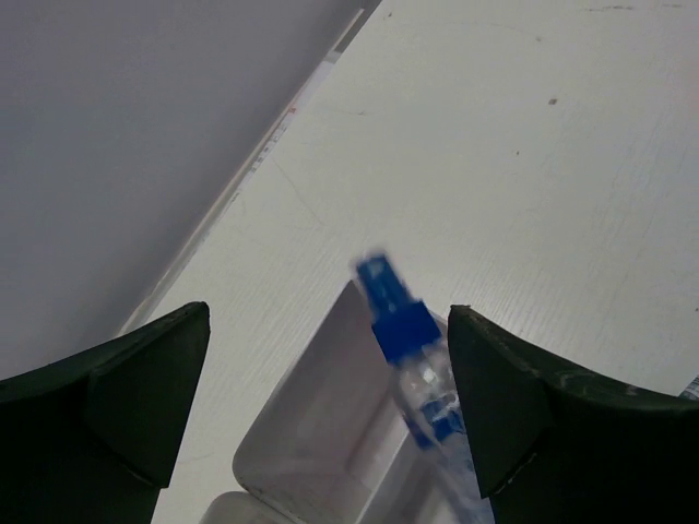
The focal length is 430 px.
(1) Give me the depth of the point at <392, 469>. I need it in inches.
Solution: 6.9 in
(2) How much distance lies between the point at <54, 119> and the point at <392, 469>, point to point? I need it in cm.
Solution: 30.8 cm
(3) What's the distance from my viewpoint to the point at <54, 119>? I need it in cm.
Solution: 29.0 cm
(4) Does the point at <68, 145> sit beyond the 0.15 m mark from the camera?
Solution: Yes
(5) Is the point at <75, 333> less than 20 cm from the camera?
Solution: No
